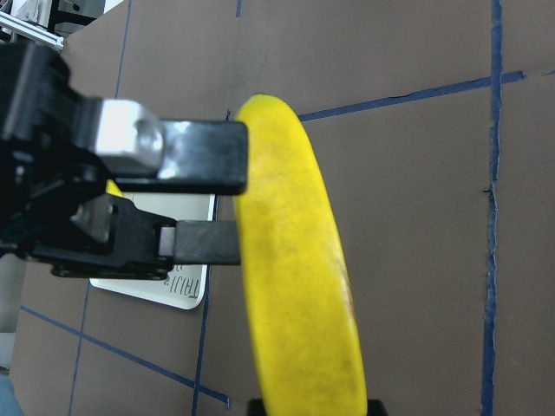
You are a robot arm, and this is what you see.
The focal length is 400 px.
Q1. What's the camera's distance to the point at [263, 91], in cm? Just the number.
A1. 61.5

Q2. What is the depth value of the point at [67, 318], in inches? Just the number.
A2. 36.4

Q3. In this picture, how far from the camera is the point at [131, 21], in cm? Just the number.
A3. 94.6

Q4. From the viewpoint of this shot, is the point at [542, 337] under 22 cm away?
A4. No

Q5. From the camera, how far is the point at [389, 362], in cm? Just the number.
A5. 42.4

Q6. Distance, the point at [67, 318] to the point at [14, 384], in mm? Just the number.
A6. 344

